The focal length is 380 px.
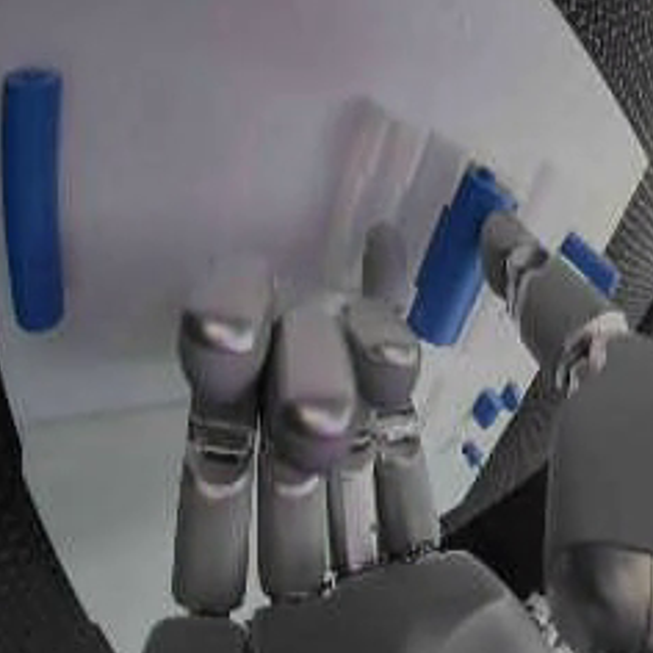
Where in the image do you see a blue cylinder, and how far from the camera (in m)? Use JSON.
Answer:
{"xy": [460, 253], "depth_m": 0.132}

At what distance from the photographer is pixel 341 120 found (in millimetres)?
115

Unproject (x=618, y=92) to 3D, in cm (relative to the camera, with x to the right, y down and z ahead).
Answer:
(17.2, -12.4, 16.3)

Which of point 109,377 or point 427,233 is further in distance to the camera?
point 427,233

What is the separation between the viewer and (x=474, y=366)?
24.0cm

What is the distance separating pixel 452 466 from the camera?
328 millimetres

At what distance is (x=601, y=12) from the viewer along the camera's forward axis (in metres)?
0.126

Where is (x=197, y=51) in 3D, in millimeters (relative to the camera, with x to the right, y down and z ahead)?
(-37, -56, 88)

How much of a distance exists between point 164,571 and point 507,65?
26.4 cm

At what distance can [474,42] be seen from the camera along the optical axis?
114 mm

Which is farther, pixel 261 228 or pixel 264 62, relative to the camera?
pixel 261 228

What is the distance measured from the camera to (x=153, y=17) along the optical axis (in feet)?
0.258

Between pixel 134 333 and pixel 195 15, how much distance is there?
0.080 m

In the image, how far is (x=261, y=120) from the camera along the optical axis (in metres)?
0.105

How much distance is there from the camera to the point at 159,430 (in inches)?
5.76

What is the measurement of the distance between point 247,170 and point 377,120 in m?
0.045

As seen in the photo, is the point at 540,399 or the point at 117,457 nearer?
the point at 117,457
